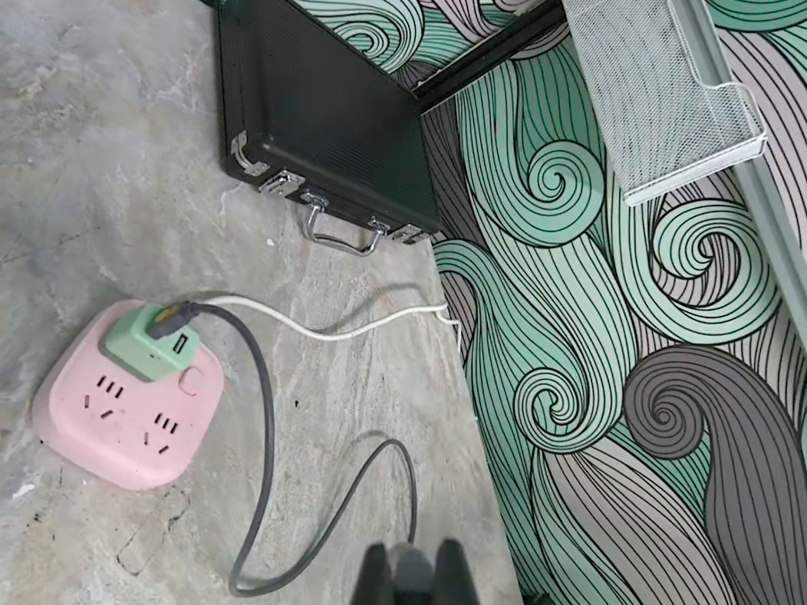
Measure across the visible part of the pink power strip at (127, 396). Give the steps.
Actual size ≈ 10.0 cm
Edges: (64, 352), (198, 446)
Apparent size = √((198 - 64)² + (446 - 352)²) = 164 px
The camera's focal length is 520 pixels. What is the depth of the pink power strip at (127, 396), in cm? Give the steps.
Distance from the camera = focal length × actual size / apparent size = 520 × 10.0 / 164 = 31.7 cm
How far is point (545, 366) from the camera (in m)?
0.738
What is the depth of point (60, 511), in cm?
30.6
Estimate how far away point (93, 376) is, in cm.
31.7
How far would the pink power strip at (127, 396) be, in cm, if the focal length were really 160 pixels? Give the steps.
Distance from the camera = focal length × actual size / apparent size = 160 × 10.0 / 164 = 9.8 cm
